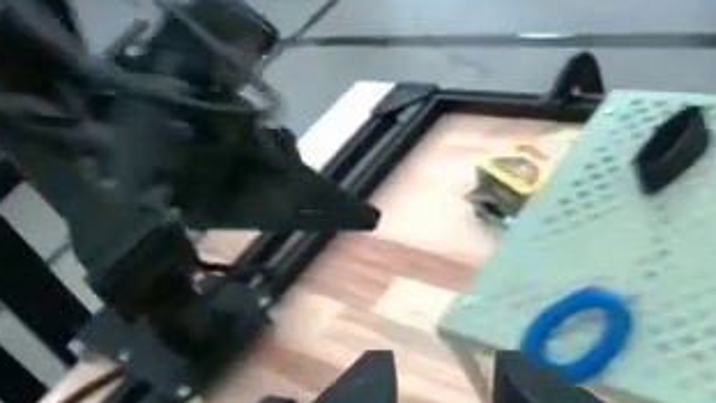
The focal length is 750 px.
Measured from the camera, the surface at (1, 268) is 95.2 centimetres away.
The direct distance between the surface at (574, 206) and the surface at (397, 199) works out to 33.9 centimetres.
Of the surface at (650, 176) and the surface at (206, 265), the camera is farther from the surface at (206, 265).
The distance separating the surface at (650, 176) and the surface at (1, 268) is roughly 82.4 centimetres.
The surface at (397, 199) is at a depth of 76.6 centimetres.
